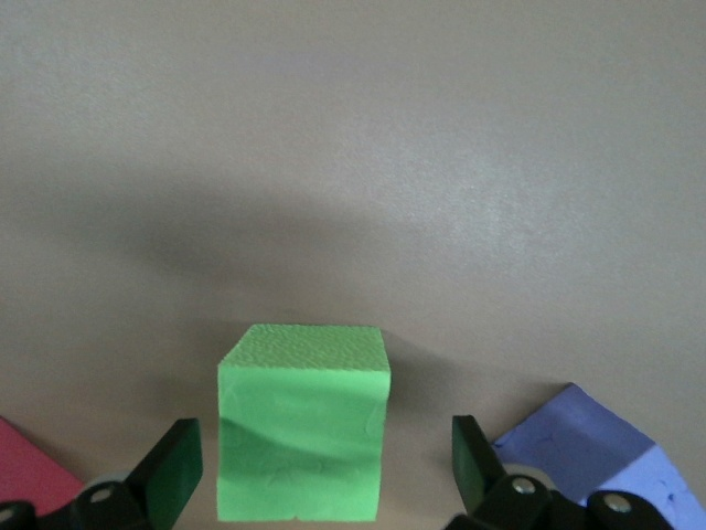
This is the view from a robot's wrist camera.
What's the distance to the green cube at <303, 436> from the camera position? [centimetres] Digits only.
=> 14.8
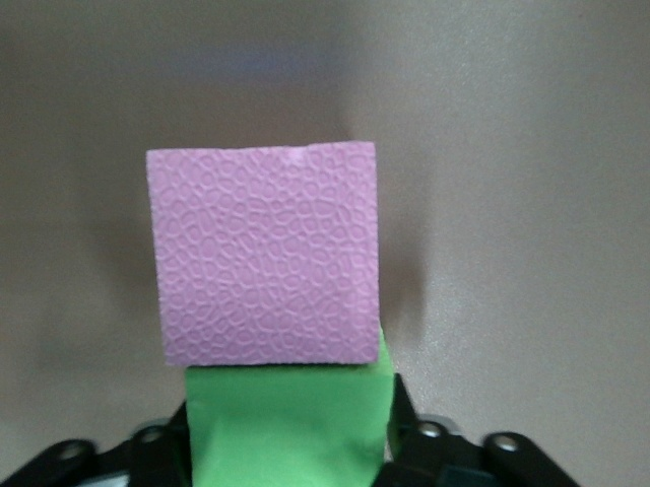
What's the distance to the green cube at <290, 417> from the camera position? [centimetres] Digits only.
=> 10.9
